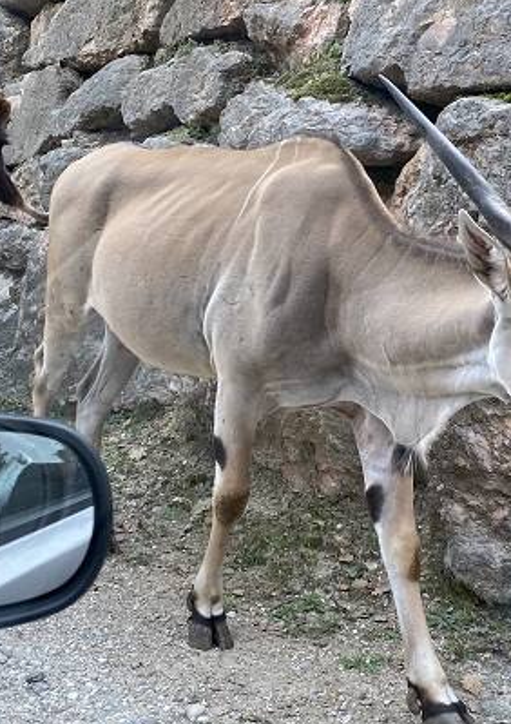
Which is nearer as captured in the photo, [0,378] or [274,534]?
[274,534]

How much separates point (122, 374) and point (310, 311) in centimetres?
168

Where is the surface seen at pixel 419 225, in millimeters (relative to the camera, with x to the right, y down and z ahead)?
(694, -577, 4585)

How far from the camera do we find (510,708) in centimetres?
364

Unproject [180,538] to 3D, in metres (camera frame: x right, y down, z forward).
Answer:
(-0.35, 0.81, 5.04)

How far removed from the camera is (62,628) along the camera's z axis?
420 cm

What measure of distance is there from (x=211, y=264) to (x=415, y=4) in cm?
164

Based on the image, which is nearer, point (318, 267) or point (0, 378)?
point (318, 267)

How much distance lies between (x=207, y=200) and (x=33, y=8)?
518 centimetres

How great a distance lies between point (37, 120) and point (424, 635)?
562 cm

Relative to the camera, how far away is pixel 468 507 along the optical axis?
4262mm

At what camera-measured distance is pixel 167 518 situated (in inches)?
205

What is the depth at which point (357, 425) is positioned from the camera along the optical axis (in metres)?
4.11

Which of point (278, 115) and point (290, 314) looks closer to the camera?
point (290, 314)

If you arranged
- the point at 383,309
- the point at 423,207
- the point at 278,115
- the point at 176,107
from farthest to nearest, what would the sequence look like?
the point at 176,107 → the point at 278,115 → the point at 423,207 → the point at 383,309

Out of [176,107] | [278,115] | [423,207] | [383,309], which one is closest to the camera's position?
[383,309]

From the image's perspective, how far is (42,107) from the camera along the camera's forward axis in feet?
26.4

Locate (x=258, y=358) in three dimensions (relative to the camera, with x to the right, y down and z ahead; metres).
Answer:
(0.01, -0.01, 3.98)

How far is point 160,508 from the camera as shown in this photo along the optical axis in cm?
530

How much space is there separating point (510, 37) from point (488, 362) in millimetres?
1848

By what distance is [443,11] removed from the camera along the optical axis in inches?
190

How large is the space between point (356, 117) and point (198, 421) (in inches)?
68.2

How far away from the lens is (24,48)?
903 centimetres
